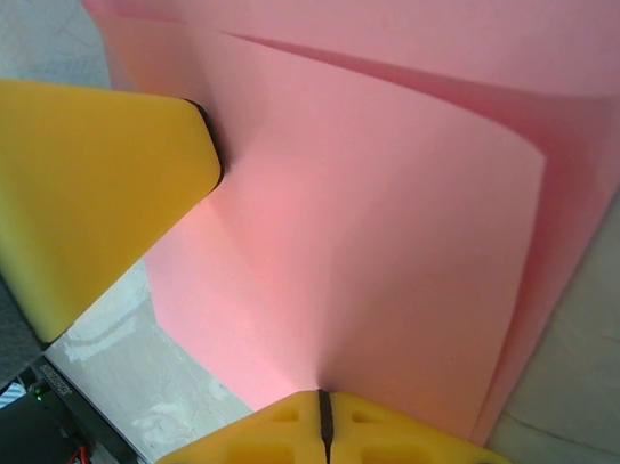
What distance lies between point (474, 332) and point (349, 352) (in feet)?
0.090

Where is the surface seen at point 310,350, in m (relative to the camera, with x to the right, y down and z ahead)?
(0.000, 0.024, 0.090)

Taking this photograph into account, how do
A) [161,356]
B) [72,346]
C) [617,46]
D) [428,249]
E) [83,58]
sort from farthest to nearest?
[72,346]
[161,356]
[83,58]
[428,249]
[617,46]

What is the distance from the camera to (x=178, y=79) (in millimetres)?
84

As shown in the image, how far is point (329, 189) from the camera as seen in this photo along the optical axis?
0.069 metres

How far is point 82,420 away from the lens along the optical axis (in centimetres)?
29.2

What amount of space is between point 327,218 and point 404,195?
16 millimetres

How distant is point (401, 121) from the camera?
0.056 metres

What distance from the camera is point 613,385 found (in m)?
0.050

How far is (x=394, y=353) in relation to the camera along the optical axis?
0.240 ft

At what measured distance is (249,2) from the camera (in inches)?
2.55

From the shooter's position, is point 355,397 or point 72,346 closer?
point 355,397

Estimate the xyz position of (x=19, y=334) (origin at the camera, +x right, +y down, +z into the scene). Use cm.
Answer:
(-3.7, 1.3, 5.7)

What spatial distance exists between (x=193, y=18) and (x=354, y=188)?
3.9cm

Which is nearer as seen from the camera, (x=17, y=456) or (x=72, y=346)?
(x=72, y=346)

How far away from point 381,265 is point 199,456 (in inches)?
1.52

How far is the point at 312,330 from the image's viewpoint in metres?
0.087

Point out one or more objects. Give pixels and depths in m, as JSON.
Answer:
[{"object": "paper", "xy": [385, 235], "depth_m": 0.065}]
